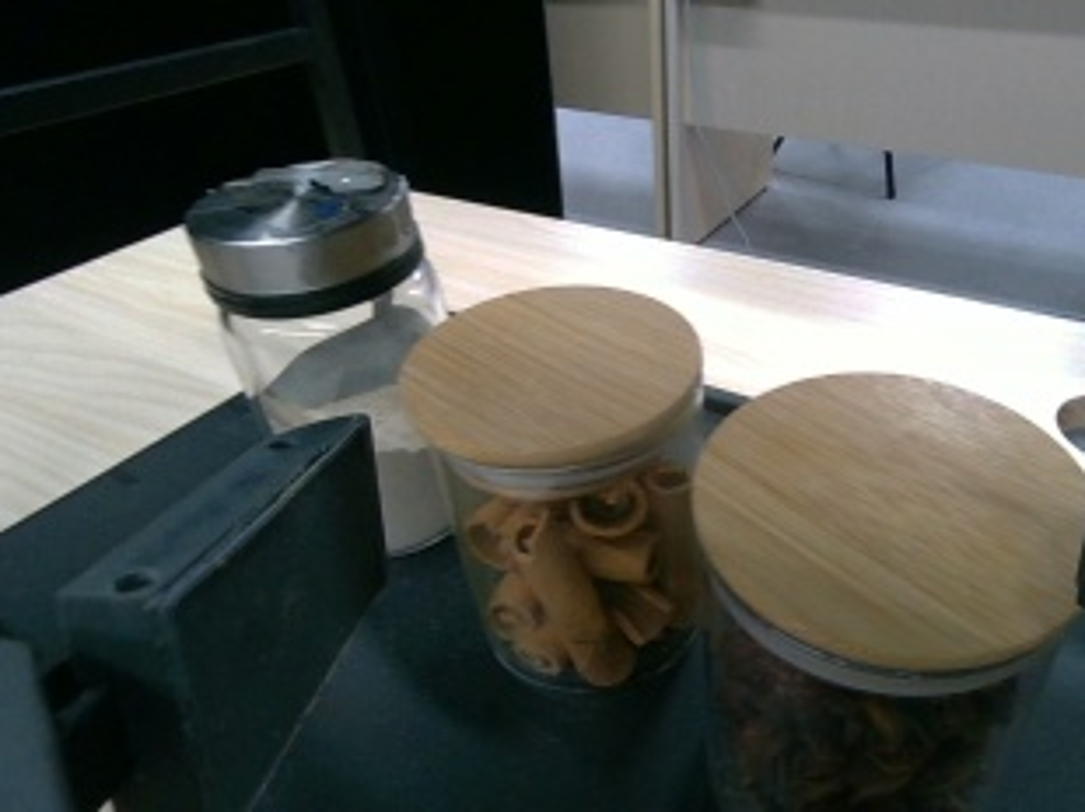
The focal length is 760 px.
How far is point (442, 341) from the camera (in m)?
0.176
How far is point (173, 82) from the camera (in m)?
0.248
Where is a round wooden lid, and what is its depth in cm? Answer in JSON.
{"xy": [890, 505], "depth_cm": 12.7}
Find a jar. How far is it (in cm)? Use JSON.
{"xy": [306, 236], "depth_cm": 17.6}
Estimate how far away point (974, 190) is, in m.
2.193
